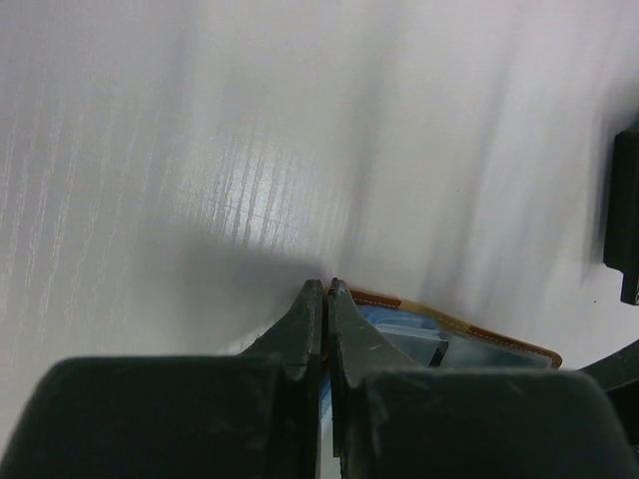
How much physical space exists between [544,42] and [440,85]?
0.250 feet

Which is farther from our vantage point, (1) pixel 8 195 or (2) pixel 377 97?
(2) pixel 377 97

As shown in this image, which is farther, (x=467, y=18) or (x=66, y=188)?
(x=467, y=18)

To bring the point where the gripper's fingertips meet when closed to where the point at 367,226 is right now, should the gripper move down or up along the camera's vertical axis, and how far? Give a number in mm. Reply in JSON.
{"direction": "up", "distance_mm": 25}

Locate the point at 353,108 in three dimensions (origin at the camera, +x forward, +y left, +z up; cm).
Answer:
(14.1, -1.1, 4.8)

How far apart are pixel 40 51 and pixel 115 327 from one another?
0.07m

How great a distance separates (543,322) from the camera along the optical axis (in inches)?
10.39

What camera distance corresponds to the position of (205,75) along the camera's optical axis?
11.1 cm

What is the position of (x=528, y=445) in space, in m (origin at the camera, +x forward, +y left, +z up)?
(0.029, -0.015, -0.016)

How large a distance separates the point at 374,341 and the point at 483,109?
13.8 cm

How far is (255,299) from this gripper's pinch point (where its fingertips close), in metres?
0.03

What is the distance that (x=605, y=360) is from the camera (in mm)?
159

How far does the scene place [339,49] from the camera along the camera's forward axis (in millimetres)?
132

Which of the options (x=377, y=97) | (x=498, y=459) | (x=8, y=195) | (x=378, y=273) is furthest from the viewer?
(x=378, y=273)

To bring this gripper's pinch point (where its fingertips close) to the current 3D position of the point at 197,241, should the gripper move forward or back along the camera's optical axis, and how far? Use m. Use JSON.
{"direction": "back", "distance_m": 0.028}

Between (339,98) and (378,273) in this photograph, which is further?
(378,273)

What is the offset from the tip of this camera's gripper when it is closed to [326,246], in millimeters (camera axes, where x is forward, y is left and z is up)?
(0, 0, 17)

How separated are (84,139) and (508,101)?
7.04 inches

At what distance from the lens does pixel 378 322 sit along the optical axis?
0.16m

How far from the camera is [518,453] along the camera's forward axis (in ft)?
0.10

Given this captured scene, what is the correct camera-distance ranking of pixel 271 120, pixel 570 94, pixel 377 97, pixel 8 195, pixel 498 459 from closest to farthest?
1. pixel 498 459
2. pixel 8 195
3. pixel 271 120
4. pixel 377 97
5. pixel 570 94

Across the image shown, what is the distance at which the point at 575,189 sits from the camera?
9.55 inches

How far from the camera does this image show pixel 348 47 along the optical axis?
0.437 feet

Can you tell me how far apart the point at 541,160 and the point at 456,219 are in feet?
0.23

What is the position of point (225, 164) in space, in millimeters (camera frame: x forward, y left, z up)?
(120, 31, 23)

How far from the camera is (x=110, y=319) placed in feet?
0.37

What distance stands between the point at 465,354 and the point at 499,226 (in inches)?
2.77
